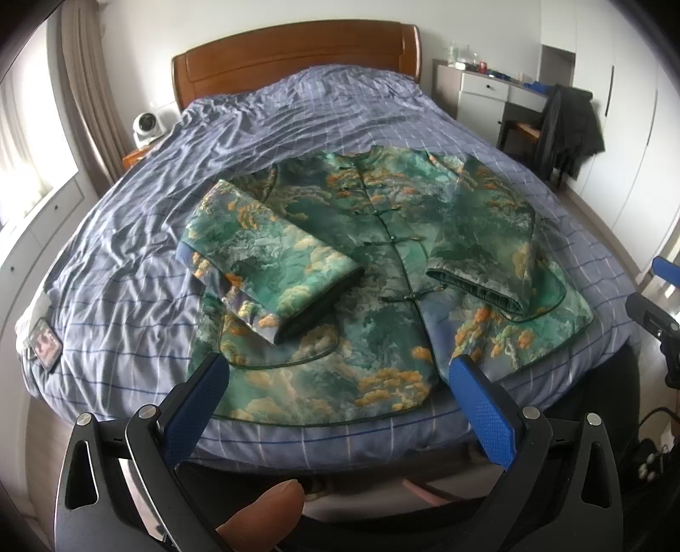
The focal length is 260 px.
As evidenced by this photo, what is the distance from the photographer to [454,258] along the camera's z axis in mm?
302

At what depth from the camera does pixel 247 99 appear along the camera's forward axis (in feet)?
4.30

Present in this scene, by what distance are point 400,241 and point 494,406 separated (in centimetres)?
31.4

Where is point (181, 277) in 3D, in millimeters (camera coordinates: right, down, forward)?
(-262, -7, 384)

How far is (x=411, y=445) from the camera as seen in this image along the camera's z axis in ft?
0.83

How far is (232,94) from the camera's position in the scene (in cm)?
141.9

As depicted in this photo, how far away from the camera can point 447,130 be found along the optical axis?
828 mm

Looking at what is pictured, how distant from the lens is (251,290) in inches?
11.83

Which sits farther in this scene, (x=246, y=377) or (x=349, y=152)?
(x=349, y=152)

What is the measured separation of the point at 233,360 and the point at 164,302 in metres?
0.20

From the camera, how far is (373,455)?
0.25 metres

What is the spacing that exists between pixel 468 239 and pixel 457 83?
5.758ft

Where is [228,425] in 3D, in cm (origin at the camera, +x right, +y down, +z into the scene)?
(-12.6, 16.5, 24.9)

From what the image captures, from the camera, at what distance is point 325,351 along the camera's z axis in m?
0.27

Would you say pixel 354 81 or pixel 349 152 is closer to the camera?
pixel 349 152

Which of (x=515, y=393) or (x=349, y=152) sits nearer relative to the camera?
(x=515, y=393)

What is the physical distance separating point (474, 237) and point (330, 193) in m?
0.28
